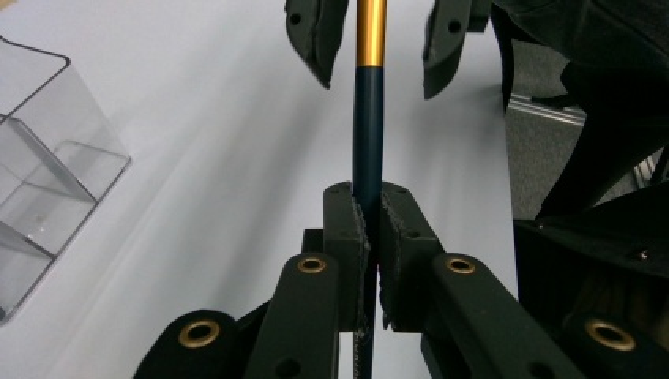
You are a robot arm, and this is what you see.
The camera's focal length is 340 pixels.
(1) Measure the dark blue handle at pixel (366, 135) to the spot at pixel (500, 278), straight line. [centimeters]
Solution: 18.8 centimetres
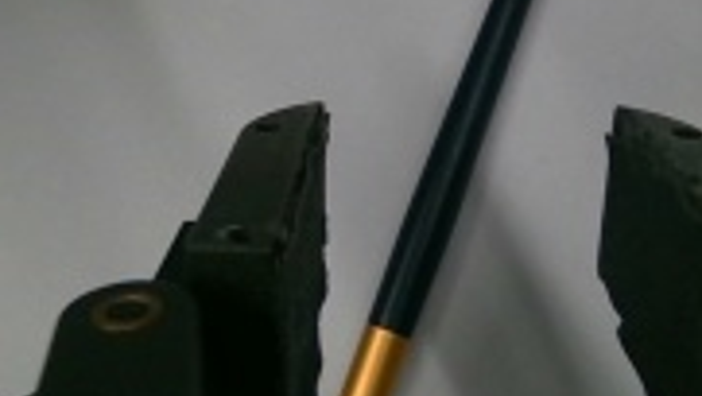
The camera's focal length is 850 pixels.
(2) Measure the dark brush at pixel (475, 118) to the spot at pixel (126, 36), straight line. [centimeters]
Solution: 7.0 centimetres
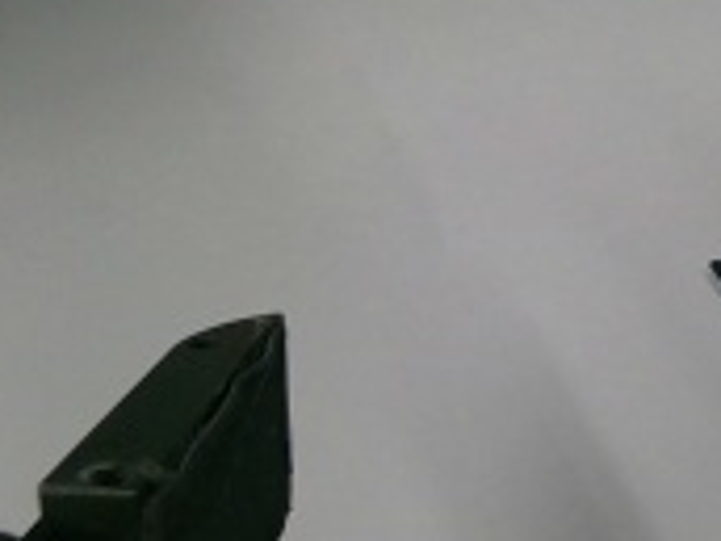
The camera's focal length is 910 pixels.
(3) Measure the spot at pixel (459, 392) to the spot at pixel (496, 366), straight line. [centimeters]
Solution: 1.0 centimetres
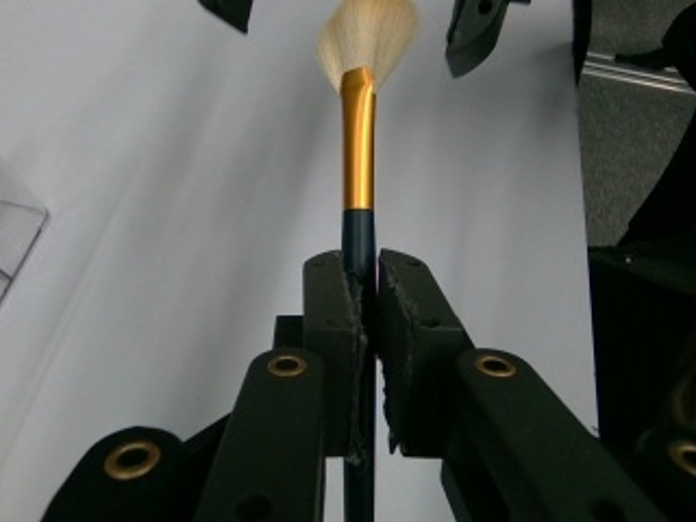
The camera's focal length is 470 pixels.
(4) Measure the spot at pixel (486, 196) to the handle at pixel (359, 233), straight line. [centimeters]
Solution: 20.1 centimetres
